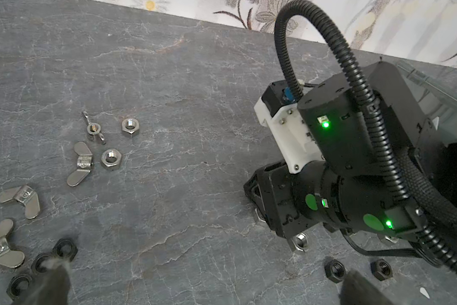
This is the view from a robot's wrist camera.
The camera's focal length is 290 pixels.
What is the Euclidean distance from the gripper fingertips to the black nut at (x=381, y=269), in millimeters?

About 372 mm straight-line.

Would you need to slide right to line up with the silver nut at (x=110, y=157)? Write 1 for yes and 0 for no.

0

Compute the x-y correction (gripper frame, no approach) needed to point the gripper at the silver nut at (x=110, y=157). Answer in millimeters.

Go 118 mm left and 121 mm down.

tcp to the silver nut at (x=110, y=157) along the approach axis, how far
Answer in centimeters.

Roughly 25.4 cm.

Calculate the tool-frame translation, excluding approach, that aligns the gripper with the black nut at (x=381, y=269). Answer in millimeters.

You'd move 227 mm right and 233 mm down.

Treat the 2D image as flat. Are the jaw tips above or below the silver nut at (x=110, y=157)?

In the 2D image, the jaw tips are below the silver nut at (x=110, y=157).

